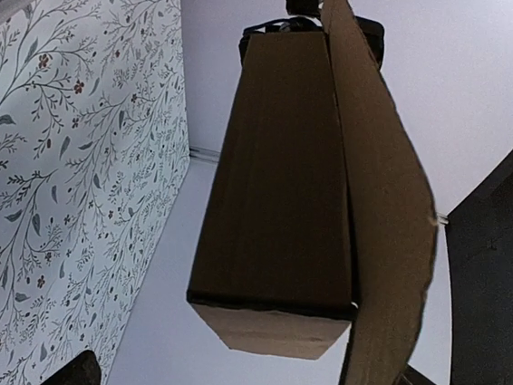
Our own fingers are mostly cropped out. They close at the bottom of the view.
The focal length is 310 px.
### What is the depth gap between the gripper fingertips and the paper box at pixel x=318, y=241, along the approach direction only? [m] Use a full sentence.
In the pointing direction, the distance still to close between the jaws and the paper box at pixel x=318, y=241 is 0.019 meters.

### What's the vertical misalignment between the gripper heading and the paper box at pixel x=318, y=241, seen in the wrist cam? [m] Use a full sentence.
To line the gripper up with the paper box at pixel x=318, y=241 in its own frame, it must move 0.038 meters up.

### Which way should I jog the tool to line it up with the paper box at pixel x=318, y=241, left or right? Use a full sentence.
To center on the paper box at pixel x=318, y=241, the arm must translate right.

